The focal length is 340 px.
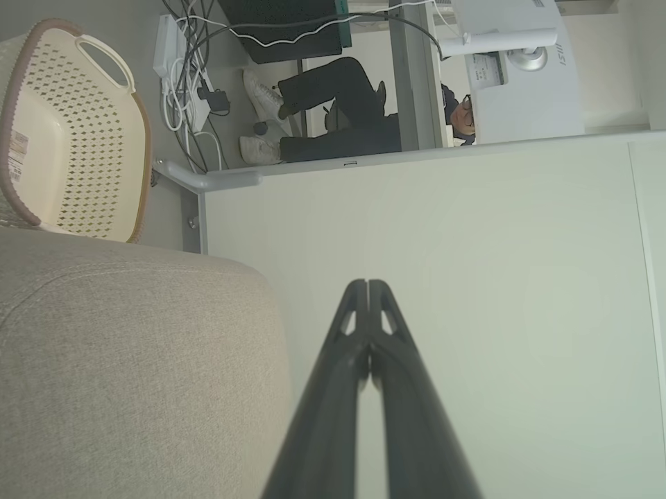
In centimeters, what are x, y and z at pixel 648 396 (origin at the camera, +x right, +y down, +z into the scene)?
(81.1, 37.9, 74.9)

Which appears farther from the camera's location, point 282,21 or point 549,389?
point 282,21

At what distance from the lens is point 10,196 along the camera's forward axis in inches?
15.87

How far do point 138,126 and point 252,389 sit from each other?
0.550m

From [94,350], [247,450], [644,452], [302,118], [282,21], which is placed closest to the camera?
[94,350]

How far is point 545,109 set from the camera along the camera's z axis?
3.530 ft

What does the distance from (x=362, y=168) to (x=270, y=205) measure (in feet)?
0.918

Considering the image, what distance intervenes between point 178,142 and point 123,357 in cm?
98.5

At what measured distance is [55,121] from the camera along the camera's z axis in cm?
66.5

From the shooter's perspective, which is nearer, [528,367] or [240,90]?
[528,367]

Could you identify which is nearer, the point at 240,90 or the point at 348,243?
the point at 348,243

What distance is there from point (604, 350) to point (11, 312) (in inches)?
42.50

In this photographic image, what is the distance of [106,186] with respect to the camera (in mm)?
667

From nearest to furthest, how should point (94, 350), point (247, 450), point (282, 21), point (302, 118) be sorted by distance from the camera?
1. point (94, 350)
2. point (247, 450)
3. point (282, 21)
4. point (302, 118)

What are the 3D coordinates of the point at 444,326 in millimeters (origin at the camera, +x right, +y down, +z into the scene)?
(292, 203, 863)

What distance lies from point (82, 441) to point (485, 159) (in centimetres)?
95.7

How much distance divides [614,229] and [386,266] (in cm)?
61.6

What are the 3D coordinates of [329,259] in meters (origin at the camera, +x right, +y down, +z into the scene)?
(-0.008, 0.028, 0.943)

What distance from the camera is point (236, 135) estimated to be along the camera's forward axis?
5.098ft

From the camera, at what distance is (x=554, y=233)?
2.745ft

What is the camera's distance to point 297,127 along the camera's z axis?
1868 mm

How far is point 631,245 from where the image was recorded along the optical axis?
0.799 m

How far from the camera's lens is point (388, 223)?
926mm
